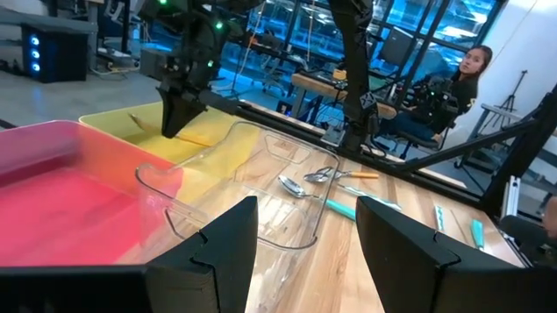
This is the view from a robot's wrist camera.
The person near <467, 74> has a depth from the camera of 204.1 centimeters.
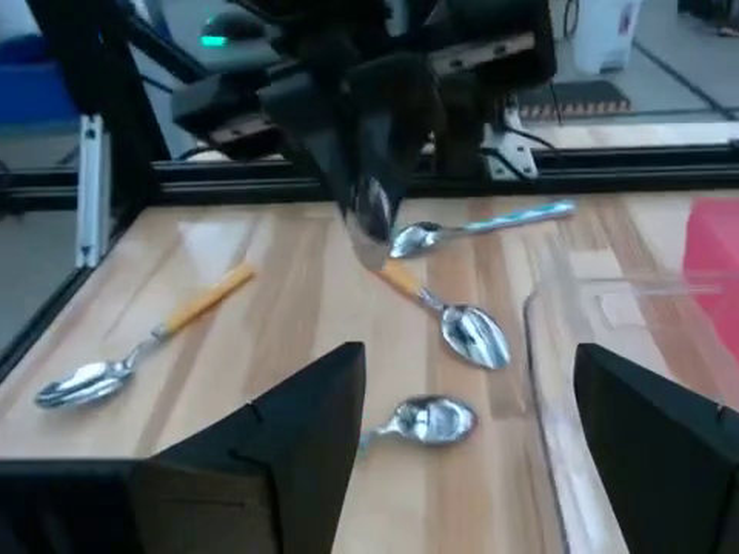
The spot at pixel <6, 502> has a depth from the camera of 3.8 centimeters.
